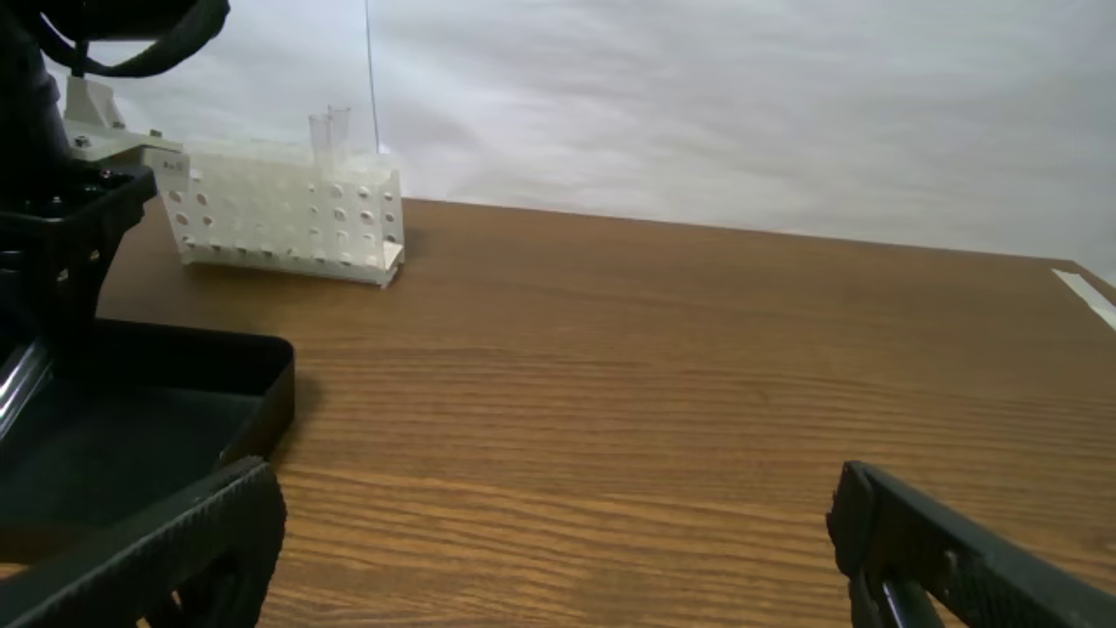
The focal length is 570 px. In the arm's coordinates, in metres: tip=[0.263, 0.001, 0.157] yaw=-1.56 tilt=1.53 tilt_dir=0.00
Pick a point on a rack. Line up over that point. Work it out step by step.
Rack: at (286, 213)
Where the gripper would land: below the picture
Error right in the picture ≈ -0.207 m
Error up in the picture ≈ 0.347 m
Picture right, in the arm's axes = (cos(yaw), sin(yaw)) = (cos(-1.56), sin(-1.56)) = (0.011, -1.000)
Picture up, in the arm's axes = (-sin(yaw), cos(yaw)) = (1.000, 0.011)
Move = error right × picture right + error up × picture up = -0.207 × (0.011, -1.000) + 0.347 × (1.000, 0.011) = (0.345, 0.211) m
Target = tip + move = (0.263, 0.001) + (0.345, 0.211) = (0.608, 0.212) m
Distance to move = √(0.345² + 0.211²) = 0.404 m
Lined up before the move (within 0.02 m)? 0.404 ≥ 0.02, so no
